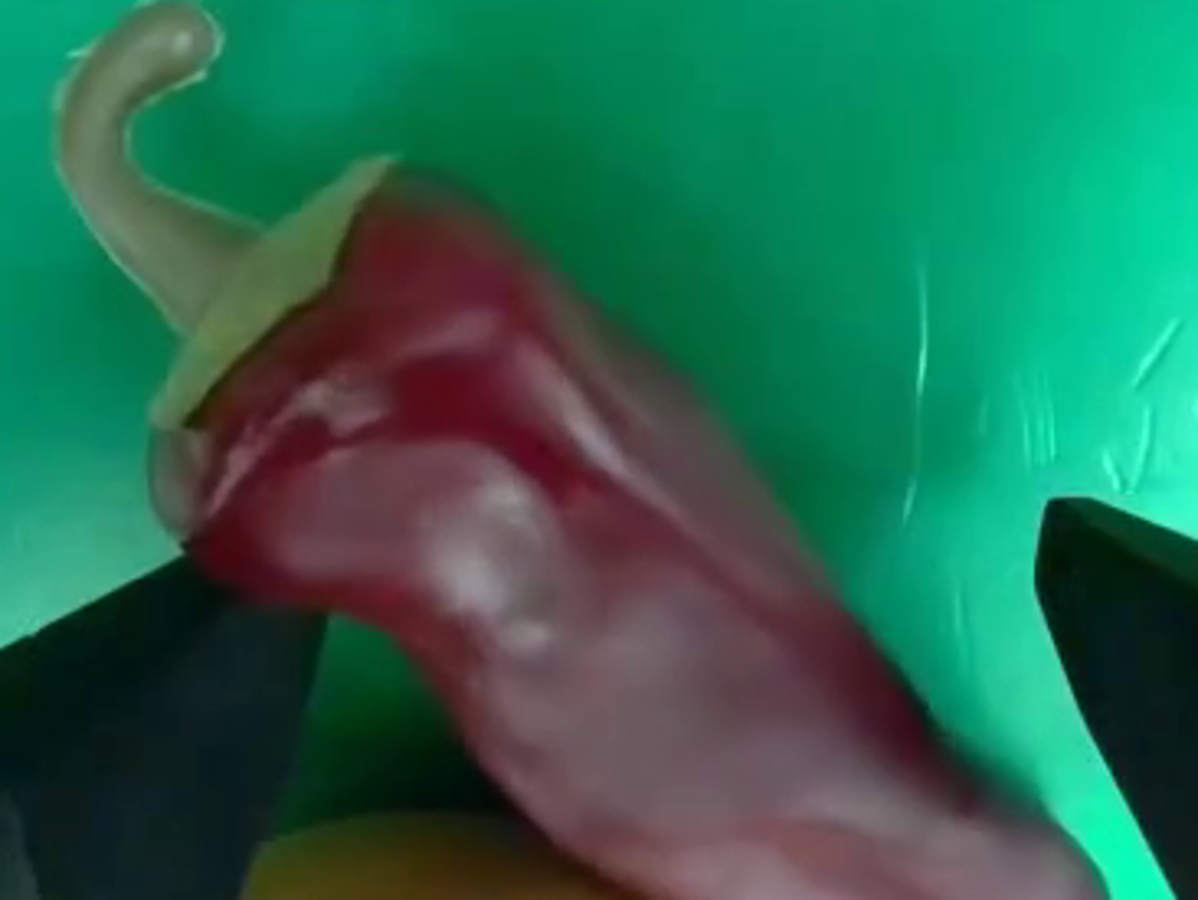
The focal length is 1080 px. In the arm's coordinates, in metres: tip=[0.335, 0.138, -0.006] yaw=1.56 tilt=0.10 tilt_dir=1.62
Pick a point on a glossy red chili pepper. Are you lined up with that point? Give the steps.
Glossy red chili pepper: at (548, 580)
Spot straight below the gripper: (714, 564)
Error right in the image: about -0.018 m
Error up in the image: about 0.016 m
Image right, in the arm's axes = (cos(yaw), sin(yaw)) = (cos(1.56), sin(1.56)) = (0.011, 1.000)
Image up, in the arm's axes = (-sin(yaw), cos(yaw)) = (-1.000, 0.011)
Move = error right * image right + error up * image up = -0.018 * (0.011, 1.000) + 0.016 * (-1.000, 0.011) = (-0.016, -0.018) m
Goal = tip + move = (0.335, 0.138) + (-0.016, -0.018) = (0.319, 0.120) m
Distance to move = sqrt((-0.016)^2 + (-0.018)^2) = 0.024 m
Lined up (within 0.02 m)? 0.024 >= 0.02, so no
